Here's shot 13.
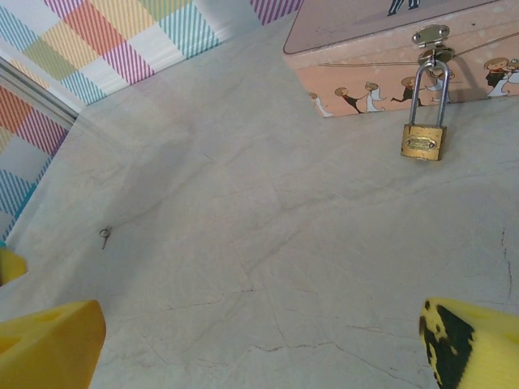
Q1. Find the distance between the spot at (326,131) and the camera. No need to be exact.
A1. 13 inches.

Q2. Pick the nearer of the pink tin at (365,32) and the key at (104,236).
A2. It looks like the pink tin is nearer.

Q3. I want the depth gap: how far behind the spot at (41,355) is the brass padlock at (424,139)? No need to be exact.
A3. 7 inches, approximately.

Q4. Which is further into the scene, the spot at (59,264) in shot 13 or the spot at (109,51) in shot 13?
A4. The spot at (109,51) in shot 13, it's more distant.

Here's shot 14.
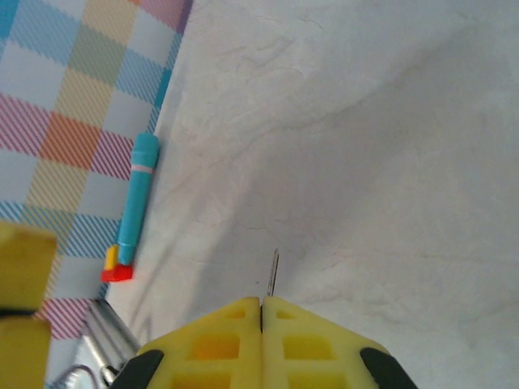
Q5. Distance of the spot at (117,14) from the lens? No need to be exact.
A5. The camera is 25 inches from the spot at (117,14).

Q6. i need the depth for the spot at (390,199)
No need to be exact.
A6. Maybe 10 inches.

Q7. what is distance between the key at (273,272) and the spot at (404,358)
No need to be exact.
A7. Straight line: 6 inches.

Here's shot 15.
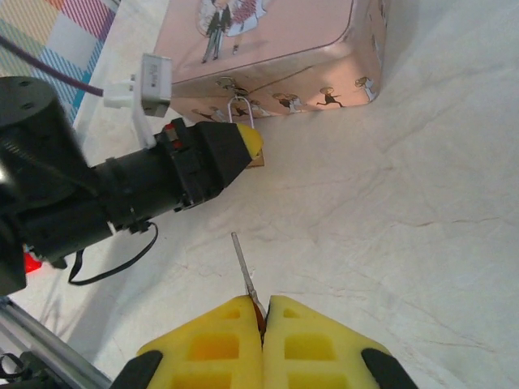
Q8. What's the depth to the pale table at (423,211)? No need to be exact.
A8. Close to 10 inches.

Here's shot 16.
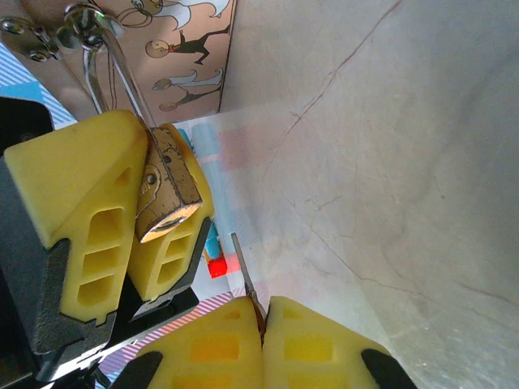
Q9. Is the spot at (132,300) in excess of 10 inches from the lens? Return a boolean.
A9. false

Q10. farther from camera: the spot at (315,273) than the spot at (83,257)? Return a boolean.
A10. true

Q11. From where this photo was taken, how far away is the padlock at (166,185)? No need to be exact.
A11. Close to 4 inches.

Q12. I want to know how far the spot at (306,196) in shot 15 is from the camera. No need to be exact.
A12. 12 inches.

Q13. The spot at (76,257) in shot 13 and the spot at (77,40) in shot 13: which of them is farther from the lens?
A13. I'd go with the spot at (77,40) in shot 13.

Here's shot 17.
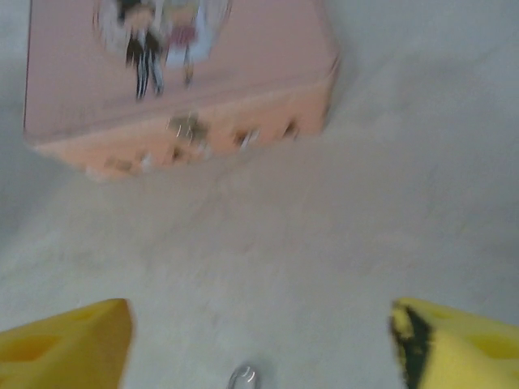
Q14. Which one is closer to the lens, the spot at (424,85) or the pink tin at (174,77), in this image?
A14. The closer one is the pink tin at (174,77).

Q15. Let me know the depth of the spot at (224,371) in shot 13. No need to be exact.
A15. Somewhere near 10 inches.

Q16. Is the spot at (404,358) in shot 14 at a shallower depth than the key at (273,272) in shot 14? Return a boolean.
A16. true

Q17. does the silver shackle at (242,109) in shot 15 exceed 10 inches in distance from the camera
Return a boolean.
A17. true

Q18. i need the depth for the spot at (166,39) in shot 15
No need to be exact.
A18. 14 inches from the camera.

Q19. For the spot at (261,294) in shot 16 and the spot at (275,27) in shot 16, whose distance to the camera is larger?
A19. It would be the spot at (261,294) in shot 16.

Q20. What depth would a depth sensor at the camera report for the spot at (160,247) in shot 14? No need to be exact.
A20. Looks like 20 inches.

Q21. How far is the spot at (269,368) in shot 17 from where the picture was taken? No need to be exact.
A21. Looks like 10 inches.

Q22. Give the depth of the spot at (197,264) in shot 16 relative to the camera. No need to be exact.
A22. About 5 inches.

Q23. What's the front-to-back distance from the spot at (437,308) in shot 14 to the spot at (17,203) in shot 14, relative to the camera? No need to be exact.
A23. That's about 13 inches.

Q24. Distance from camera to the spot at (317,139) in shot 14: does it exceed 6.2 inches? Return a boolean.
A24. true

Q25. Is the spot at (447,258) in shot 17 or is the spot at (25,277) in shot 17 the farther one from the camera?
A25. I'd go with the spot at (25,277) in shot 17.

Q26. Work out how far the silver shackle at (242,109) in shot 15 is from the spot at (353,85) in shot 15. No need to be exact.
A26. Roughly 5 inches.

